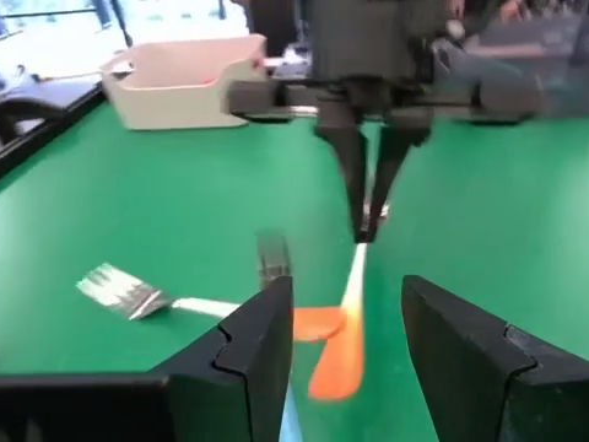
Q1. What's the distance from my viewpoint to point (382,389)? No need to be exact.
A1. Roughly 211 mm.

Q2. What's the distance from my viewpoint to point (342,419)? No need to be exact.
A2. Roughly 202 mm.

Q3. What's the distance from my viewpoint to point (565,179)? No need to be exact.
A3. Roughly 346 mm.

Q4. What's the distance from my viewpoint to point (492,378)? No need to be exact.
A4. Roughly 62 mm.

